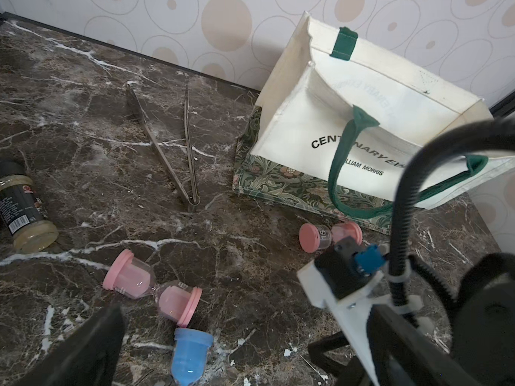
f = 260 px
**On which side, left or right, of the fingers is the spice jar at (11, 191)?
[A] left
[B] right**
A

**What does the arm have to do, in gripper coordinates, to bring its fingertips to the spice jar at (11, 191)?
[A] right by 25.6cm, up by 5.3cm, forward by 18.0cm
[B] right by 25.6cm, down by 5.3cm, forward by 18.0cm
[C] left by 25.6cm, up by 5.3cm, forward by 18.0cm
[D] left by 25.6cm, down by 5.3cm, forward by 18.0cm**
D

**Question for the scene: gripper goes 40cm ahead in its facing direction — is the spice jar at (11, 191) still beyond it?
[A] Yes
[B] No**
B

